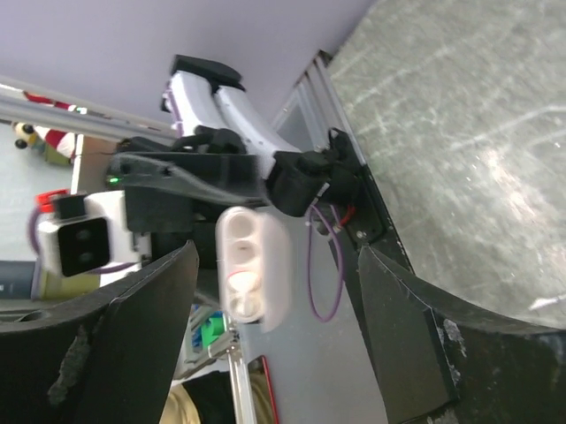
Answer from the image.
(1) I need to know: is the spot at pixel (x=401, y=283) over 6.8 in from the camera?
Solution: no
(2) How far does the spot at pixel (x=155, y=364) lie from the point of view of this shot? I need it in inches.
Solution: 4.0 in
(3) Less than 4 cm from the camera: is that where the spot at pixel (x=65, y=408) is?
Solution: no
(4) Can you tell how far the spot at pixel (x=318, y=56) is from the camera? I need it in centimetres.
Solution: 68.0 cm
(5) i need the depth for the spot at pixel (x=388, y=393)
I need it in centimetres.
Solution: 10.3 cm
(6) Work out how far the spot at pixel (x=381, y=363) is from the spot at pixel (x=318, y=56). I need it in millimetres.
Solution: 669 mm
